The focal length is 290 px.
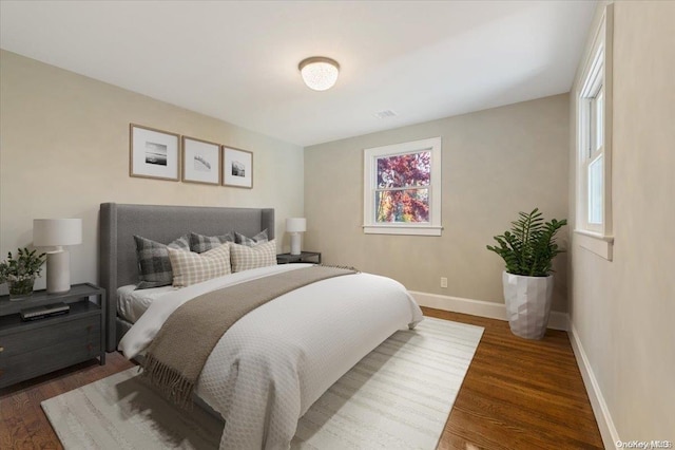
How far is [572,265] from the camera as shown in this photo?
8.80 ft

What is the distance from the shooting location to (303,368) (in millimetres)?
1455

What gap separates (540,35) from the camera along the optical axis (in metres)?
2.03

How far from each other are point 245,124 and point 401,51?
2.39 m

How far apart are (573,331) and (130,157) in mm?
4528

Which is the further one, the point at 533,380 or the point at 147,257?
the point at 147,257

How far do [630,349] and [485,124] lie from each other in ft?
9.28

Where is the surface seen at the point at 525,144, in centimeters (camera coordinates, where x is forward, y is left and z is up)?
(314, -207, 89)

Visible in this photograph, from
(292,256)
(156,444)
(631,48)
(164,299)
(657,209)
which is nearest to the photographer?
(657,209)

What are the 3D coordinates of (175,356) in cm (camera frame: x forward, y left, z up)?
(162, 91, -74)

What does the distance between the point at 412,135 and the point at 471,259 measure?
1.79 m

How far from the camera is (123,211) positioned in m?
2.72

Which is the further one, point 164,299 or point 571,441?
point 164,299

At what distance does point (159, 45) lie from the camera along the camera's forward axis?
2123mm

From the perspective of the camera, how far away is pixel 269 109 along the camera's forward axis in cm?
333

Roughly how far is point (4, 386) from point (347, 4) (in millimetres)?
3266

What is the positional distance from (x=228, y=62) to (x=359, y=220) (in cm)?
269

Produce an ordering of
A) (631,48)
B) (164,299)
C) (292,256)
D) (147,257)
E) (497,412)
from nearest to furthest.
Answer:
(631,48), (497,412), (164,299), (147,257), (292,256)

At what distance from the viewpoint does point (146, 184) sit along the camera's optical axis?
119 inches

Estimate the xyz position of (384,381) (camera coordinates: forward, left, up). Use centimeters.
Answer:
(205, -34, -112)

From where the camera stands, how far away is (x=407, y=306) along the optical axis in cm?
269

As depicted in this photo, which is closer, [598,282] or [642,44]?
[642,44]

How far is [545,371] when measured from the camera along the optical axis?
7.16 ft
